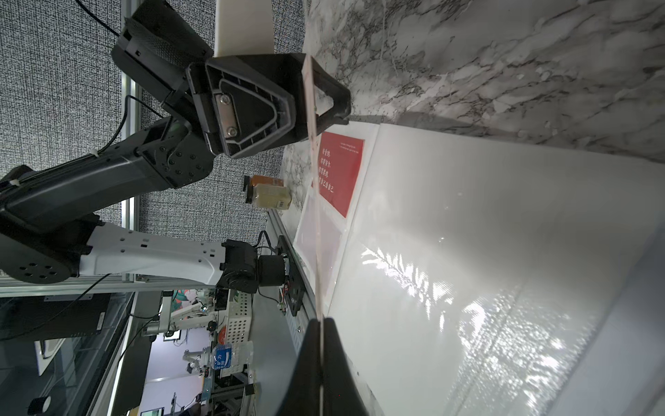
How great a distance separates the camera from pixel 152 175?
0.266m

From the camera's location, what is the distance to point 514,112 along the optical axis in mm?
155

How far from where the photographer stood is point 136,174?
26.4 cm

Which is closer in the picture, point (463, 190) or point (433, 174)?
point (463, 190)

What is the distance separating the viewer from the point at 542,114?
14.1cm

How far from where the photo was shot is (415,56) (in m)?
0.248

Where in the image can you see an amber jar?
[265, 179]

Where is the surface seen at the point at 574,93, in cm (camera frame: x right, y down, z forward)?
(13.9, -5.6, 12.9)

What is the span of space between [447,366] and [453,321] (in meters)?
0.032

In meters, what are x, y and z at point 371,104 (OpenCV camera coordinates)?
(0.065, -0.122, 0.314)

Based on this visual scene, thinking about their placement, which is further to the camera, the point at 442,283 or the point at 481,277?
the point at 442,283

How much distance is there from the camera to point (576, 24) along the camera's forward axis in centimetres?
13.1

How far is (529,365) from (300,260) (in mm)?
399

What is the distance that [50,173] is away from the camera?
0.879ft

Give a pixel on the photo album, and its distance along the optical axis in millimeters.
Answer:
[450,280], 174 millimeters

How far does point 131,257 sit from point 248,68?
1.170 feet

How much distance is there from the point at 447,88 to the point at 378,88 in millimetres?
114

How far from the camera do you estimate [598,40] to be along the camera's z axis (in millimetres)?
122

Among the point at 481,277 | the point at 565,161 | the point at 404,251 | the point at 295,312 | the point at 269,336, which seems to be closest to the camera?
the point at 565,161
